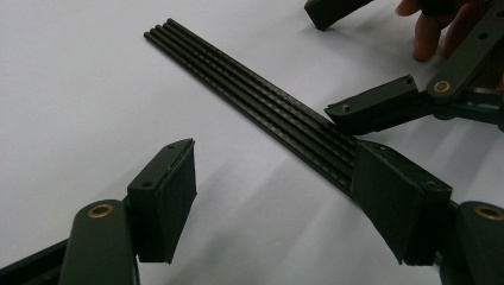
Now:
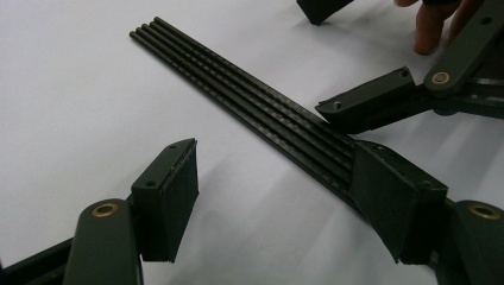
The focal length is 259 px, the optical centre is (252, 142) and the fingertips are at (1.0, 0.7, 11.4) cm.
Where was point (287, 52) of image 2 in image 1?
[294, 56]
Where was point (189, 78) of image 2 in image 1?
[203, 79]
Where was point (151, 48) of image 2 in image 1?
[165, 48]
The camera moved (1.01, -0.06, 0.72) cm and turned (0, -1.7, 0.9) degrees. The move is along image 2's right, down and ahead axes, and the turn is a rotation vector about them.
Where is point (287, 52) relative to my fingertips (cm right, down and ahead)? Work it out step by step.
In image 1: (294, 56)
Lens distortion: small
Corrected for the turn = (294, 56) rotated by (0, 1.7, -0.9) degrees = (301, 55)
Parallax in x = 301 - 287 = 14 px
Pixels from centre = 301 - 252 = 49 px
Depth = (focal length * move right - pixels from centre * move ahead) / parallax = (259 * 1.01 - 49 * 0.72) / 14 = (261.59 - 35.28) / 14 = 226.31 / 14 = 16.2 cm
Right of the camera = (x - centre x) * depth / focal length = (287 - 252) * 16.2 / 259 = 2.2 cm
Down from the camera = (y - centre y) * depth / focal length = (52 - 142) * 16.2 / 259 = -5.6 cm
From the fingertips = (right, down, depth) - fingertips = (2.2, -5.6, 16.2) - (1.0, 0.7, 11.4) = (1.2, -6.3, 4.8) cm
Between the fingers? no
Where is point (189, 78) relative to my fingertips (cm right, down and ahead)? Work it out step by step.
In image 1: (203, 79)
Lens distortion: small
Corrected for the turn = (203, 79) rotated by (0, 1.7, -0.9) degrees = (210, 80)
Parallax in x = 210 - 189 = 21 px
Pixels from centre = 210 - 252 = -42 px
Depth = (focal length * move right - pixels from centre * move ahead) / parallax = (259 * 1.01 - (-42) * 0.72) / 21 = (261.59 - (-30.24)) / 21 = 291.83 / 21 = 13.9 cm
Right of the camera = (x - centre x) * depth / focal length = (189 - 252) * 13.9 / 259 = -3.4 cm
Down from the camera = (y - centre y) * depth / focal length = (78 - 142) * 13.9 / 259 = -3.4 cm
From the fingertips = (right, down, depth) - fingertips = (-3.4, -3.4, 13.9) - (1.0, 0.7, 11.4) = (-4.4, -4.1, 2.5) cm
Between the fingers? no
